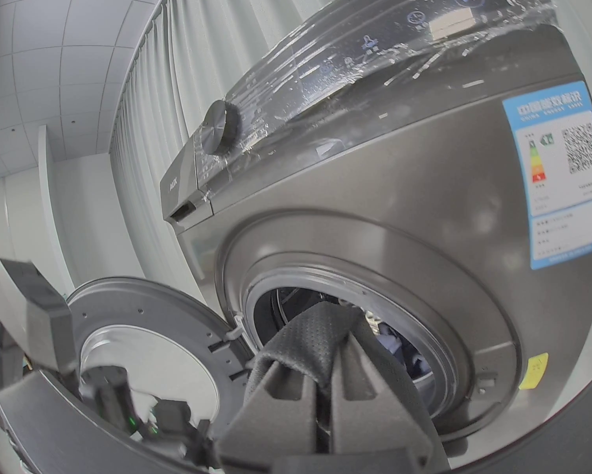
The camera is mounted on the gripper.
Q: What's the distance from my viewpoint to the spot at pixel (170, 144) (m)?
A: About 1.288 meters
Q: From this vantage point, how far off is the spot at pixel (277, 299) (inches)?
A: About 15.4 inches
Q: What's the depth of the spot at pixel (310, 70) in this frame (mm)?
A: About 120 millimeters
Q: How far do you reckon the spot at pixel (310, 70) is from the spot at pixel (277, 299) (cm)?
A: About 36.5 centimeters
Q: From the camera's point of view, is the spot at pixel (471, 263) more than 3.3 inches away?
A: Yes
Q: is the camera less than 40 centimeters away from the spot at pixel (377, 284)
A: Yes
